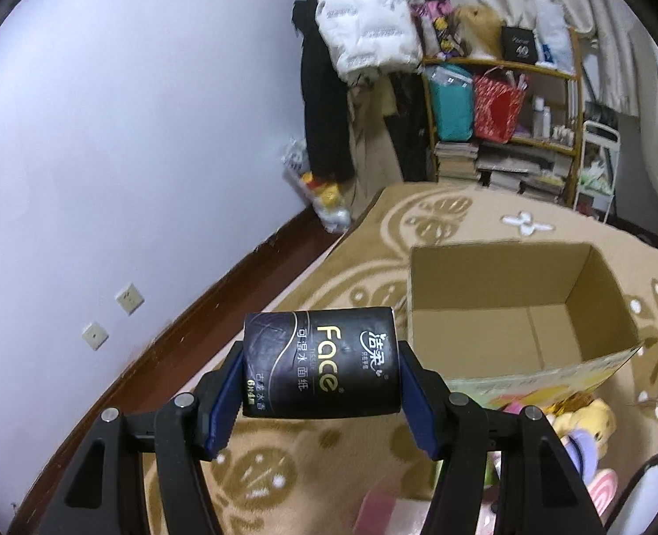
Query: Depth comparison between pixel (323, 166) and pixel (498, 119): which is farther?
Result: pixel (323, 166)
Query: Camera-to-pixel (355, 259) range (cm)?
Result: ~47.2 centimetres
Query: Estimate the distance between the camera and pixel (331, 341). Answer in cm.
Result: ~10.3 centimetres
